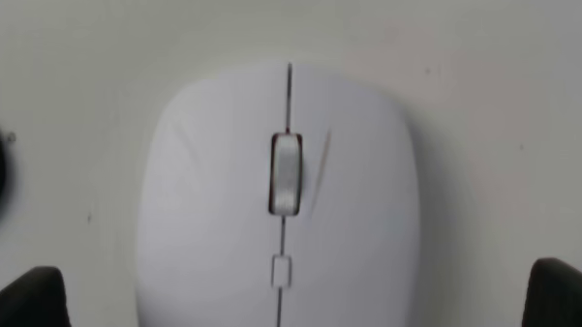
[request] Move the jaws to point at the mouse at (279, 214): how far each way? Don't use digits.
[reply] Left: three millimetres, up: fourteen millimetres.
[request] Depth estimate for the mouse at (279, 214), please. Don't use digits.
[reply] One hundred fifteen millimetres.
